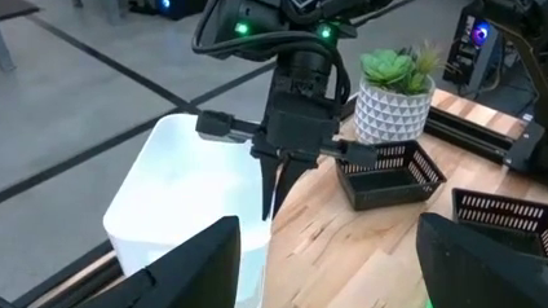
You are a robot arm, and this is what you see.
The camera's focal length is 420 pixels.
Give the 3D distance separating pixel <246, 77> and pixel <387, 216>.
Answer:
231.0 centimeters
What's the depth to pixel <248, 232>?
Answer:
45.1 centimeters
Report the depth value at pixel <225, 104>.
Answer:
256.1 centimeters
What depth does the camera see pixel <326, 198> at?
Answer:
67.6 centimeters
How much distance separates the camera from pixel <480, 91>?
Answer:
237.6 centimeters
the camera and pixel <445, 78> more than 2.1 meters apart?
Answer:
Yes
